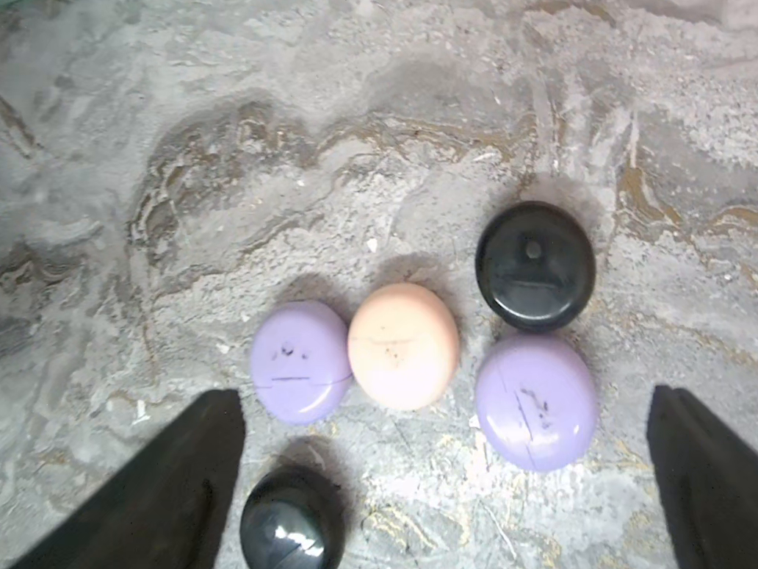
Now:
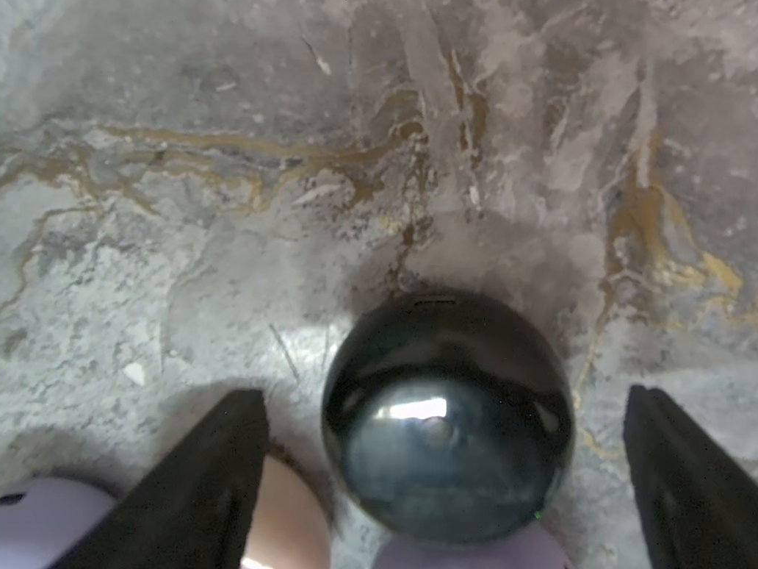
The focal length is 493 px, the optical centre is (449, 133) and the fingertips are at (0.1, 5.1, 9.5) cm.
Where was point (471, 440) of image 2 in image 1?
[549, 258]
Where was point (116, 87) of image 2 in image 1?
[405, 101]
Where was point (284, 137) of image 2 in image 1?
[474, 129]
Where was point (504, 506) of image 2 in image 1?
[561, 296]
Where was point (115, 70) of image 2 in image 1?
[407, 93]
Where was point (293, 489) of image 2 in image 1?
[447, 319]
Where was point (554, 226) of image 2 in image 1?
[592, 182]
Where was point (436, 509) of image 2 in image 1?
[528, 294]
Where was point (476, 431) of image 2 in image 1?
[552, 254]
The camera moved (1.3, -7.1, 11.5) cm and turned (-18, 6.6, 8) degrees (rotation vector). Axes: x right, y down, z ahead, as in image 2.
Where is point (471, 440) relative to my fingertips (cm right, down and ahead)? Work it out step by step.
Same point in image 1: (549, 258)
Lens distortion: small
Corrected for the turn = (549, 258) rotated by (18, -6.6, -8) degrees = (494, 90)
Disparity in y = 90 - 440 = -350 px
Pixels from centre = 90 - 133 = -43 px
Depth = (focal length × move down - pixels from centre × move ahead) / disparity = (493 × (-7.1) - (-43) × 11.5) / (-350) = (-3500.3 - (-494.5)) / (-350) = -3005.8 / (-350) = 8.6 cm
Right of the camera ≈ 0.4 cm
Down from the camera ≈ 5.0 cm
From the fingertips = (right, down, depth) - fingertips = (0.4, 5.0, 8.6) - (0.1, 5.1, 9.5) = (0.3, -0.1, -0.9) cm
Between the fingers? yes
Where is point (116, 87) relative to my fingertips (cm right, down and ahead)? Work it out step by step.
Same point in image 1: (405, 101)
Lens distortion: small
Corrected for the turn = (405, 101) rotated by (18, -6.6, -8) degrees = (325, -54)
Disparity in x = 325 - 116 = 209 px
Pixels from centre = 325 - 449 = -124 px
Depth = (focal length × move right - pixels from centre × move ahead) / disparity = (493 × 1.3 - (-124) × 11.5) / 209 = (640.9 - (-1426)) / 209 = 2066.9 / 209 = 9.9 cm
Right of the camera = (x - centre x) × depth / focal length = (116 - 449) × 9.9 / 493 = -6.7 cm
Down from the camera = (y - centre y) × depth / focal length = (87 - 133) × 9.9 / 493 = -0.9 cm
From the fingertips = (right, down, depth) - fingertips = (-6.7, -0.9, 9.9) - (0.1, 5.1, 9.5) = (-6.8, -6.0, 0.4) cm
Between the fingers? no
